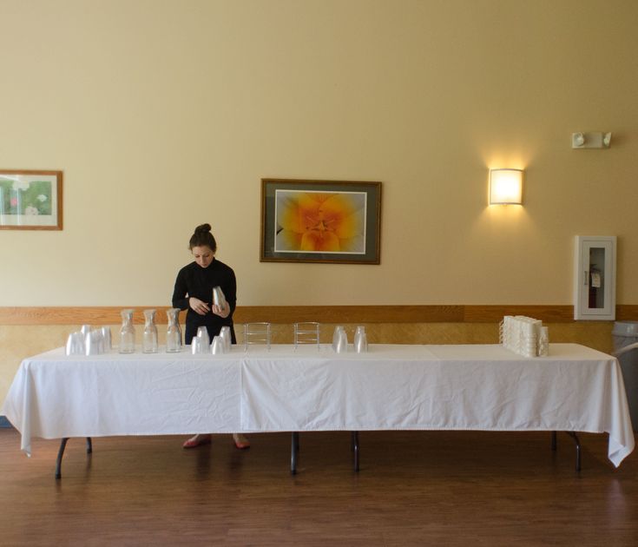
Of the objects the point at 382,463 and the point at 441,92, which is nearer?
the point at 382,463

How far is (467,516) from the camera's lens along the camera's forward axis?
3119 mm

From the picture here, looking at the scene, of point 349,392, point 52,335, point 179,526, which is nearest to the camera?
point 179,526

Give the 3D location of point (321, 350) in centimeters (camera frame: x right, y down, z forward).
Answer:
(2, 49, 384)

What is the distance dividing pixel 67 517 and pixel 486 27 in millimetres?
4451

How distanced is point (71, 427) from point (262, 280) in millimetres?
1806

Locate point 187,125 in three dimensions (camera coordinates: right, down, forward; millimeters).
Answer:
(-1013, -1136, 4652)

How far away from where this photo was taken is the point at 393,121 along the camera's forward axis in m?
4.76

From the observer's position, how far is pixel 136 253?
4.66 meters

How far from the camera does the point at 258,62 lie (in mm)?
4664

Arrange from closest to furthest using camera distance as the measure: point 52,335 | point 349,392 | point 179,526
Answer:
point 179,526 < point 349,392 < point 52,335

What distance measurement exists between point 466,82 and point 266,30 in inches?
63.7

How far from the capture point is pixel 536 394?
3.60 m

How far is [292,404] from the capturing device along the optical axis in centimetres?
355

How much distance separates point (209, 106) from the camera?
466cm

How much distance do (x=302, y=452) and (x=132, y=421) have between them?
118 cm

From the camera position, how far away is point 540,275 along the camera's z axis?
491cm

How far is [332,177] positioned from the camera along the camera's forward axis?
15.6 ft

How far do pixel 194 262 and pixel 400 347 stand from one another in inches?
59.2

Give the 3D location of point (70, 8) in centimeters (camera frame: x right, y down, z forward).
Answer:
(-188, -200, 458)

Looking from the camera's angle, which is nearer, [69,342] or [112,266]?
[69,342]

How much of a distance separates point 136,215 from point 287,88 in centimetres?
152

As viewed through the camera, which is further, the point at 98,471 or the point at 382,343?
the point at 382,343
